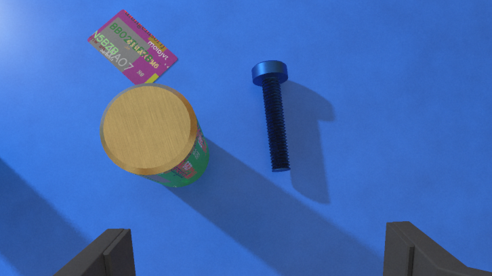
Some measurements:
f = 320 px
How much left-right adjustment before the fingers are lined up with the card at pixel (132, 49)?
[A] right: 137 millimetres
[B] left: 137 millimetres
[B] left: 137 millimetres
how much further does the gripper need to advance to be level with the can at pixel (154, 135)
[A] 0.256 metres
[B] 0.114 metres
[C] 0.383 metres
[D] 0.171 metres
[B] 0.114 metres
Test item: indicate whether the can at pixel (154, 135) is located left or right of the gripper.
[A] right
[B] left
[B] left
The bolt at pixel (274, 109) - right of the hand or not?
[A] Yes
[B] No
[A] Yes
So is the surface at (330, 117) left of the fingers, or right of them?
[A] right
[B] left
[A] right
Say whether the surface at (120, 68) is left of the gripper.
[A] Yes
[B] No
[A] Yes
